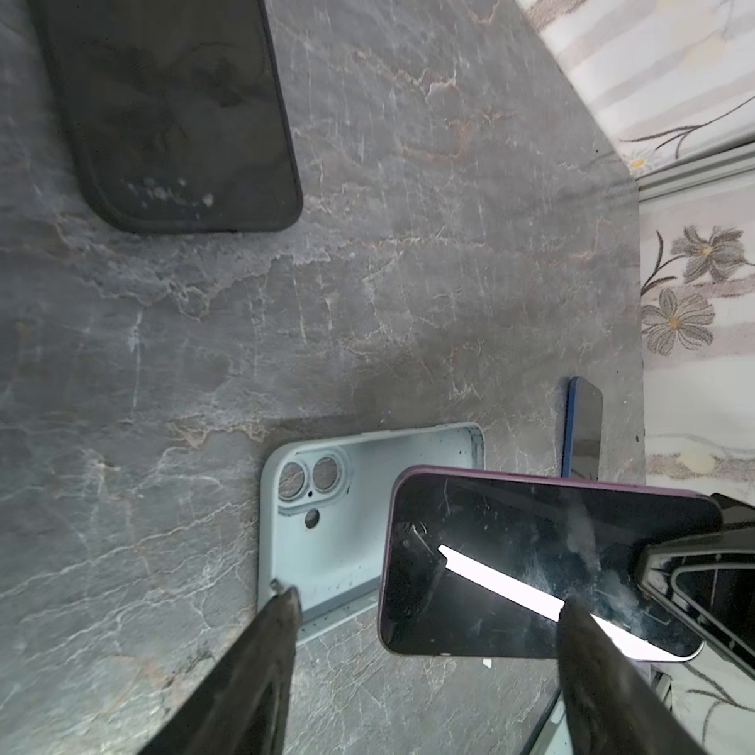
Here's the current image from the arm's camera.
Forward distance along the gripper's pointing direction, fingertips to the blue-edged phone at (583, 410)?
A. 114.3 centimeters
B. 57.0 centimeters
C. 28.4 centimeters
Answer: C. 28.4 centimeters
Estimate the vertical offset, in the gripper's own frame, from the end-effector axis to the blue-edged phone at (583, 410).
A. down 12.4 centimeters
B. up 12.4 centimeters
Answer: A. down 12.4 centimeters
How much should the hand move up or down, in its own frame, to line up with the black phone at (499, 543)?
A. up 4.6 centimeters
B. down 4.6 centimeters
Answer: B. down 4.6 centimeters
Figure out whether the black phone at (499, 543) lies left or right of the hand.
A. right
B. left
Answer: A. right
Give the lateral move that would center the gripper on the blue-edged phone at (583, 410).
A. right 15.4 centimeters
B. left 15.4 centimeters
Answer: A. right 15.4 centimeters
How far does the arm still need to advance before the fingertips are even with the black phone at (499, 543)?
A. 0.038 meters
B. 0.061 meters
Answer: B. 0.061 meters
